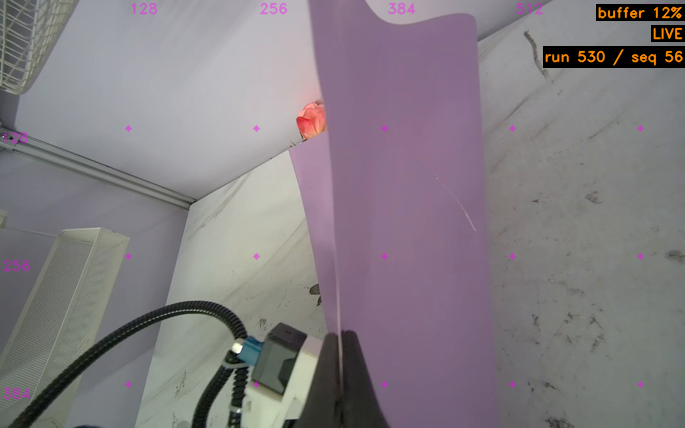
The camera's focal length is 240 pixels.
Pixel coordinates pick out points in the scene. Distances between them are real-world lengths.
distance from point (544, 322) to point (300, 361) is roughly 19.4 cm
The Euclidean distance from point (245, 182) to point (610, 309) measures 58.4 cm.
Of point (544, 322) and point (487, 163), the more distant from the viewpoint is point (487, 163).
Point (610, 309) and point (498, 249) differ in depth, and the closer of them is point (610, 309).
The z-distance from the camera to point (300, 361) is 15.5 cm.
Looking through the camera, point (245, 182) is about 56.6 cm away.
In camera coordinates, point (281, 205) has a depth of 45.3 cm.
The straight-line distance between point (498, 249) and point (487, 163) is 8.6 cm.
